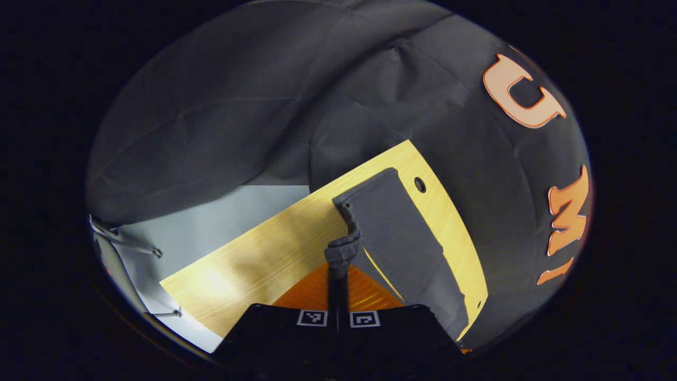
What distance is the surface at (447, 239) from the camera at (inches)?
~17.9 inches
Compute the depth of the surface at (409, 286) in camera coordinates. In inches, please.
~12.5 inches
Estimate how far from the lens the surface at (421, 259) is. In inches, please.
~14.5 inches
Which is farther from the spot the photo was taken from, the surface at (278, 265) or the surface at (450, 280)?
the surface at (450, 280)
